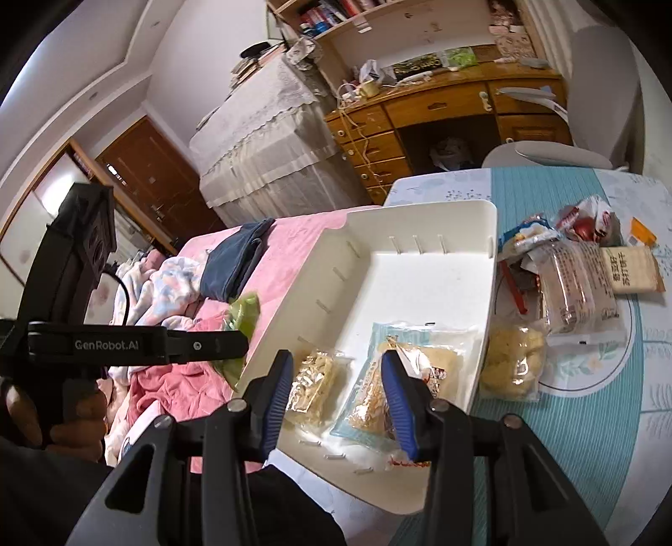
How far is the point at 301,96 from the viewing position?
44.98 inches

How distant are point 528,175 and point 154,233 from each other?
2.88 meters

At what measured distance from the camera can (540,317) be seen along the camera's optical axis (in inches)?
8.63

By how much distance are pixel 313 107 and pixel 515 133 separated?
3.513 ft

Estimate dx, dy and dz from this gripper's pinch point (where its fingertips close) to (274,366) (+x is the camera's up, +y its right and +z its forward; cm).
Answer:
(0.4, -2.8, -2.5)

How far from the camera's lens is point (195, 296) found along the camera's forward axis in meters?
0.99

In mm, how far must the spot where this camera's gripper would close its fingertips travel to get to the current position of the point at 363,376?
188

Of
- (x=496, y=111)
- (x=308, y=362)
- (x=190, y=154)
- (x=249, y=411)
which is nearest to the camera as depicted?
(x=249, y=411)

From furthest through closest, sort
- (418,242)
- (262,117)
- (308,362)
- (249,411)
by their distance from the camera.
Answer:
1. (262,117)
2. (418,242)
3. (308,362)
4. (249,411)

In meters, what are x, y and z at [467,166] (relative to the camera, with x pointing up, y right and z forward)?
(0.752, 0.793, 1.297)

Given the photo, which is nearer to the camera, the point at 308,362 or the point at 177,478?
the point at 177,478

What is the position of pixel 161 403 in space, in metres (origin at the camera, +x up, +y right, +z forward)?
(-0.398, -0.617, 0.681)

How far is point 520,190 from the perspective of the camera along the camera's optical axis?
1.096 ft

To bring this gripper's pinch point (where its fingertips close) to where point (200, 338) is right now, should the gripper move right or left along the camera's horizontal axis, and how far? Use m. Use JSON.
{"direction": "left", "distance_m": 0.082}

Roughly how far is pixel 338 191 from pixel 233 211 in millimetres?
1157

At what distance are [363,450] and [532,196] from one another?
44.6 cm

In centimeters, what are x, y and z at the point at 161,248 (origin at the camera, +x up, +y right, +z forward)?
(43.4, -181.9, 220.0)

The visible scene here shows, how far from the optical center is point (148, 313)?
86.1cm

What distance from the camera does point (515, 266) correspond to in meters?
0.25

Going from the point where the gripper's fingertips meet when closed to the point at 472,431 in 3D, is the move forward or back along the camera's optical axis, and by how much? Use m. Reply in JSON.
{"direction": "back", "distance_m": 0.067}

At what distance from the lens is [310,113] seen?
1.21 m

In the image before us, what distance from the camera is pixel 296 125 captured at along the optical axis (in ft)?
3.87

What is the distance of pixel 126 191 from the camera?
6.953 ft

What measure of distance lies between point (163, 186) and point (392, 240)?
10.913 feet

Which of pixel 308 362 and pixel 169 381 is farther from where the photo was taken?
pixel 169 381

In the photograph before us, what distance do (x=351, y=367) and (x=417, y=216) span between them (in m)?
0.21

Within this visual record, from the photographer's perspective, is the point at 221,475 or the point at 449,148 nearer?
the point at 221,475
